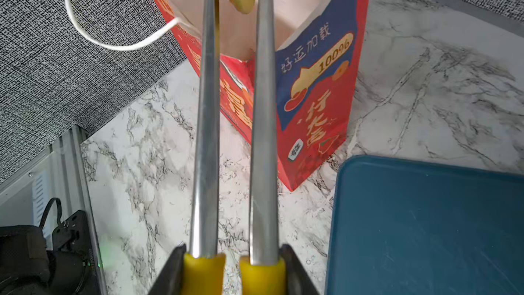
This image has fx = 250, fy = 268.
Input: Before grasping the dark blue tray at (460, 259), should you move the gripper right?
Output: Yes.
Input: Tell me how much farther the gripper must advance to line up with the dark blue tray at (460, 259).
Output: It's 4.5 inches.
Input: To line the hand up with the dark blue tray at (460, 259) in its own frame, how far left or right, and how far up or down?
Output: You'd move 9.6 inches right and 6.1 inches down.
